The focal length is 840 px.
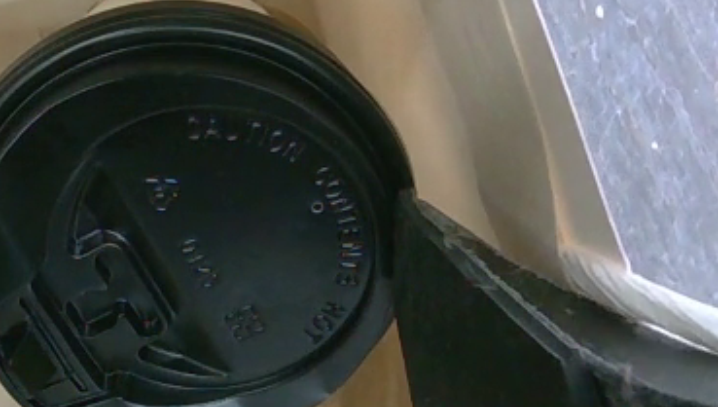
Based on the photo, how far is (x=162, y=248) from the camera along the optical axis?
0.143m

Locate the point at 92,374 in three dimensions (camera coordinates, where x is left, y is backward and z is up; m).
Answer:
(0.048, -0.149, -0.031)

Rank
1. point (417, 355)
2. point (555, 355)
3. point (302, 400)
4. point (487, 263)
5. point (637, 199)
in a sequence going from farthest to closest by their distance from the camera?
point (637, 199), point (302, 400), point (417, 355), point (487, 263), point (555, 355)

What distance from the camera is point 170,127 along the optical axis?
0.443 feet

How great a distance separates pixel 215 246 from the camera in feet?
0.474

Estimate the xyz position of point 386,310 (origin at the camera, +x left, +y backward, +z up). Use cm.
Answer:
(-0.4, -15.6, -1.9)

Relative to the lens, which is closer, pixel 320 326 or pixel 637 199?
pixel 320 326

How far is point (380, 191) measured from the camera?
14.7cm

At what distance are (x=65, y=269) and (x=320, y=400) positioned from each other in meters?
0.053

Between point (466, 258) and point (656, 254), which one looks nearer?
point (466, 258)

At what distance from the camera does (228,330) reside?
151 millimetres

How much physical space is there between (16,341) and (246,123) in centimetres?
5.6

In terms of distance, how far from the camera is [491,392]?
4.23 inches

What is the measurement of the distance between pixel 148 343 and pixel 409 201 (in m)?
0.052

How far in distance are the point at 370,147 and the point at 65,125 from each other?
52mm

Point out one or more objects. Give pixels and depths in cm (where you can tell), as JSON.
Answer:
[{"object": "takeout coffee", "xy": [189, 219], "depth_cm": 14.2}, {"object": "paper bag", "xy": [462, 41]}]

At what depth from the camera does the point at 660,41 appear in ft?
2.040

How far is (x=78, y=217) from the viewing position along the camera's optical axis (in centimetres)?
13.7
